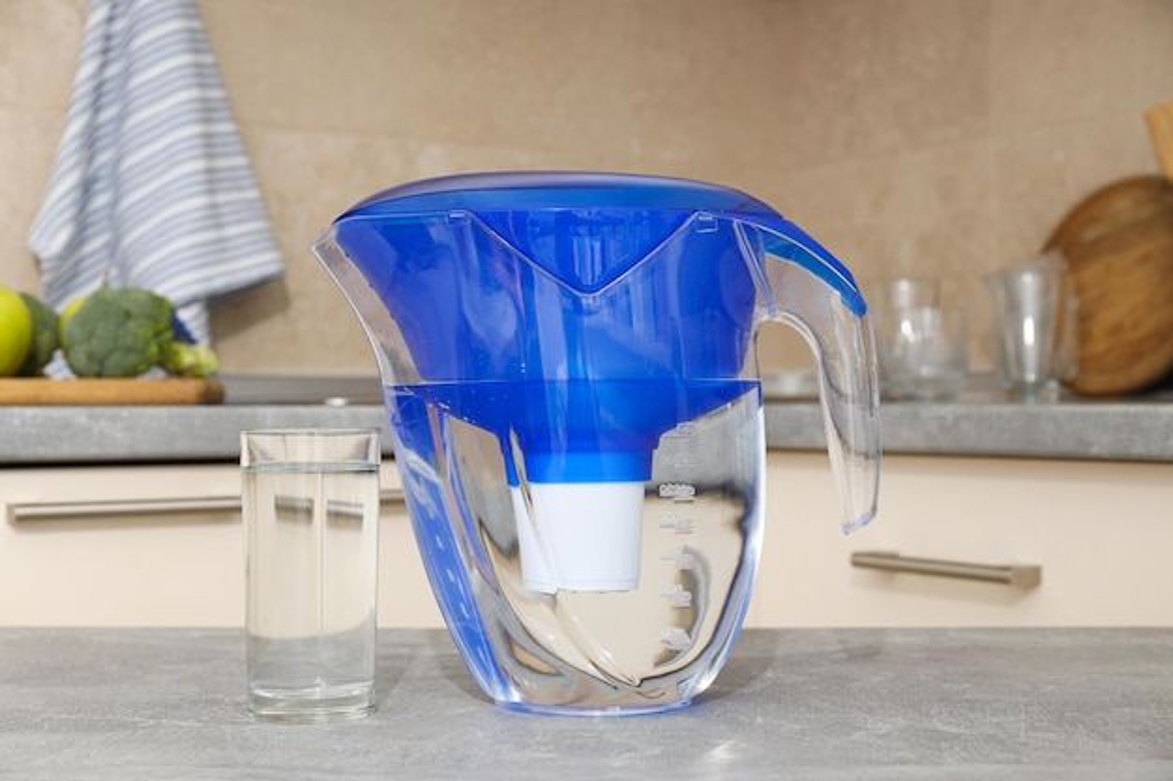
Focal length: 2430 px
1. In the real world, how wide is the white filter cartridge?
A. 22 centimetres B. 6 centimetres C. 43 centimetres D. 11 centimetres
B.
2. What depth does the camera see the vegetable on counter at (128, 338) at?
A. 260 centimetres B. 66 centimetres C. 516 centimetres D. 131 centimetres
A.
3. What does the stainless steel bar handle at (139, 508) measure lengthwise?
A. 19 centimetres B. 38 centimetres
B.
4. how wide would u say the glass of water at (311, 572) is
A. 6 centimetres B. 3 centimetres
A.
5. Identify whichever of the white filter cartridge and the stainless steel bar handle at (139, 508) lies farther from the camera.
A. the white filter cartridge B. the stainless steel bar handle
B.
